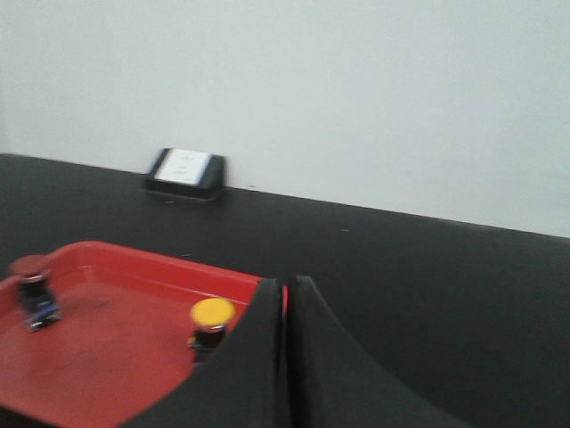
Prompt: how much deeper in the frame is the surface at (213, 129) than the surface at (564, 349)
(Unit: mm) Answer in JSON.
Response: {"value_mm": 405}

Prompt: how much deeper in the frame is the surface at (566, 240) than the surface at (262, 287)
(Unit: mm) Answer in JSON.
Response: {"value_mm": 709}

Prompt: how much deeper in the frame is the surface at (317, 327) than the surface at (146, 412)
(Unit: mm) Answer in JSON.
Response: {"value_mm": 27}

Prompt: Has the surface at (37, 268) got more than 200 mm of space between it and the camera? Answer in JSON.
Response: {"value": true}

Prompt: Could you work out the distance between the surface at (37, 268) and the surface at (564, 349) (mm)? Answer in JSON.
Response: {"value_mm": 604}

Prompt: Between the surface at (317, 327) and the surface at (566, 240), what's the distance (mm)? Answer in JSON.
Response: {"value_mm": 890}

